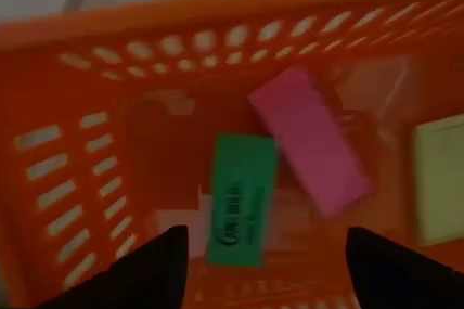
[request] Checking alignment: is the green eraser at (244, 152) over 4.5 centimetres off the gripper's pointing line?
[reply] No.
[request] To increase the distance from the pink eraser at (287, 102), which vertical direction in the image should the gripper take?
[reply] Down.
